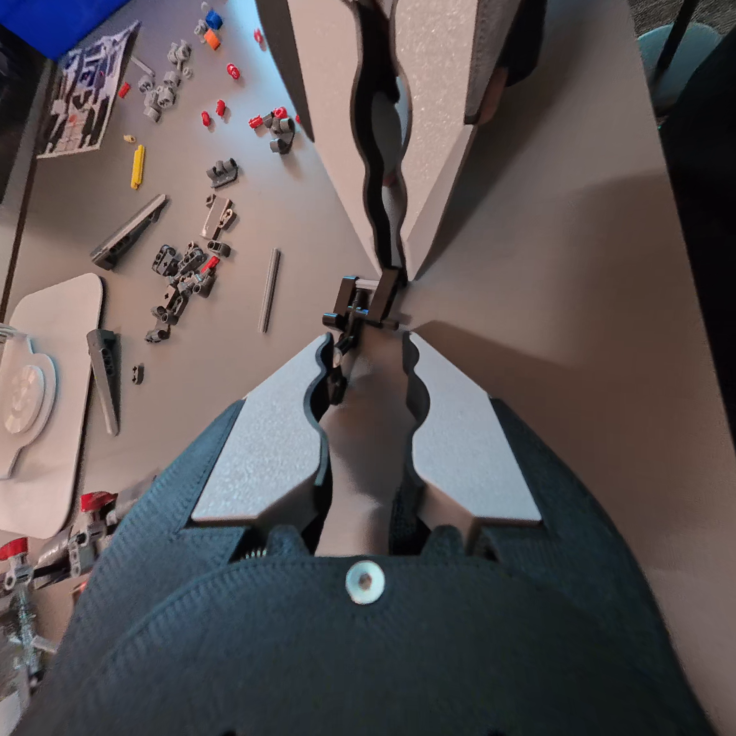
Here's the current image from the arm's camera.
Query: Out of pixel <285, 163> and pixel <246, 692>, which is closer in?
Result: Going with pixel <246, 692>.
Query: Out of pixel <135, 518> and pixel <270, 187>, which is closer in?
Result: Going with pixel <135, 518>.
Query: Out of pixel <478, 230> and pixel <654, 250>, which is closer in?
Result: Going with pixel <654, 250>.
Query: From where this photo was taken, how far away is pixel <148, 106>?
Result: Maybe 288 mm.
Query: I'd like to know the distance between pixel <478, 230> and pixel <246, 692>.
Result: The distance is about 171 mm.
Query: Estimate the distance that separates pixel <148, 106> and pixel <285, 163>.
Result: roughly 195 mm
